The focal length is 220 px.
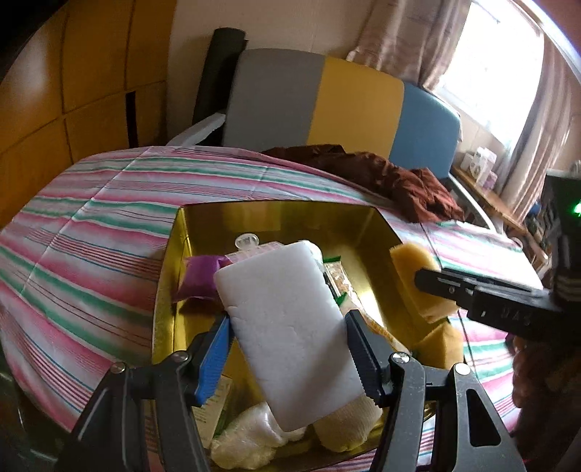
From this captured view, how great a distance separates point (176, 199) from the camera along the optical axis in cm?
33.5

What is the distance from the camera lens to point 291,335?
105mm

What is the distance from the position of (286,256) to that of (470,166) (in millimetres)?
1573

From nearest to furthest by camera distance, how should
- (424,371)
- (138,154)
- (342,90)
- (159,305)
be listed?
(424,371), (159,305), (138,154), (342,90)

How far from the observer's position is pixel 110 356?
0.15 meters

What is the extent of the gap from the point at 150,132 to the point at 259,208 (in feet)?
3.71

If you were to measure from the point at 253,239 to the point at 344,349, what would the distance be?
0.614ft

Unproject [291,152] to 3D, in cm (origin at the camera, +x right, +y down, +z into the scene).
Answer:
(0.8, -31.9, 65.0)

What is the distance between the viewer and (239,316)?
106 mm

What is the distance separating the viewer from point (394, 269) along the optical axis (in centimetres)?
27.8

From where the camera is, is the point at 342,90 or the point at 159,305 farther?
the point at 342,90

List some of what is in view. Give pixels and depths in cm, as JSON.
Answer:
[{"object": "white sponge", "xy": [291, 334], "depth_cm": 10.5}, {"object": "gold tin", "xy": [276, 218], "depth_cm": 29.9}]

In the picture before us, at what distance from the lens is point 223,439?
0.11 m

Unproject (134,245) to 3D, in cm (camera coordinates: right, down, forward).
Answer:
(-21.3, -1.3, 25.5)

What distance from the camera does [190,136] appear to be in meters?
0.59

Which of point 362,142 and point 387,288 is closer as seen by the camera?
point 387,288

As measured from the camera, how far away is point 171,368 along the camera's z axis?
6.6cm

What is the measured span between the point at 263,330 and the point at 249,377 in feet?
0.35
